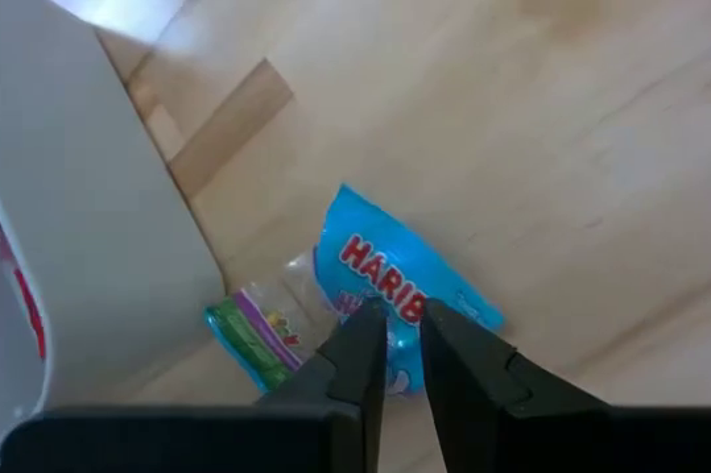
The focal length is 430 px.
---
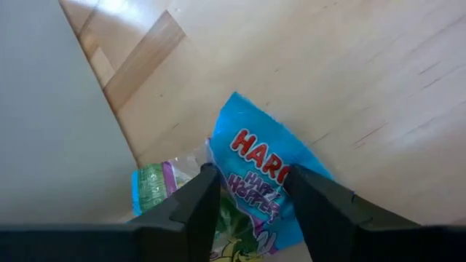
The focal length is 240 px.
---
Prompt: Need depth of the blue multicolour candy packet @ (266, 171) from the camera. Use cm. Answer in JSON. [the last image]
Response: {"answer_cm": 9.9}

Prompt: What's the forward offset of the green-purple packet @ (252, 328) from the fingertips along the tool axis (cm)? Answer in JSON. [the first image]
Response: {"answer_cm": 4.3}

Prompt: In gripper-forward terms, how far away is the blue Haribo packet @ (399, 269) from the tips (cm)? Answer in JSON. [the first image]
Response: {"answer_cm": 3.6}

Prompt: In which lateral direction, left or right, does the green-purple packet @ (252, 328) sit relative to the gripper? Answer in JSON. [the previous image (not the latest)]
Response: {"answer": "left"}

